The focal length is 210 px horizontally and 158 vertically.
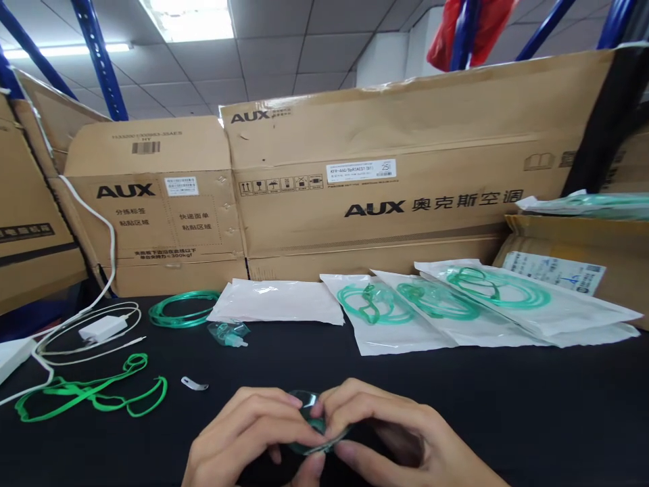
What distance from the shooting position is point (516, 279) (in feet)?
1.795

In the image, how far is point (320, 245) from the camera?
0.511 metres

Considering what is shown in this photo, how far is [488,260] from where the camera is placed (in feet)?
2.111

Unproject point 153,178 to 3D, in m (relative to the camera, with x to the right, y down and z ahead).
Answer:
(-0.356, -0.183, 0.377)

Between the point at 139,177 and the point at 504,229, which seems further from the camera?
the point at 504,229

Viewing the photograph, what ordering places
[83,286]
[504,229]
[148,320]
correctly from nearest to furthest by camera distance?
[148,320]
[83,286]
[504,229]

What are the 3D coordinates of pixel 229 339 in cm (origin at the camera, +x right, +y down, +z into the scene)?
(-14.8, 20.0, 30.9)

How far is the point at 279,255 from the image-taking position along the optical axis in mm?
498

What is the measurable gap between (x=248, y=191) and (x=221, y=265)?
24.1 cm

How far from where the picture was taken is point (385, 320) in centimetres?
40.8

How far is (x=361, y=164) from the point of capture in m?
0.476

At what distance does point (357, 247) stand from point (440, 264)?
216mm

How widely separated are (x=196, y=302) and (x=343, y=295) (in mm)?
339

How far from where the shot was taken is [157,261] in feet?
1.438

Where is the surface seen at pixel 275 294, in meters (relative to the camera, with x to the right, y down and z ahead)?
(-0.110, 0.151, 0.465)

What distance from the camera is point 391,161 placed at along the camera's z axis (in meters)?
0.489

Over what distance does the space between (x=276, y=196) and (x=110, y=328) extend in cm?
46.5

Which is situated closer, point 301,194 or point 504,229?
point 301,194

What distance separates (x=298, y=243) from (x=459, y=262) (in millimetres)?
401

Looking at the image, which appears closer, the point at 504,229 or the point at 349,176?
the point at 349,176

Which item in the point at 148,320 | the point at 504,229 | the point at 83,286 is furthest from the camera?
the point at 504,229

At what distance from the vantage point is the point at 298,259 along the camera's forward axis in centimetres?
51.2

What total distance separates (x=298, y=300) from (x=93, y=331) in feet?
1.258
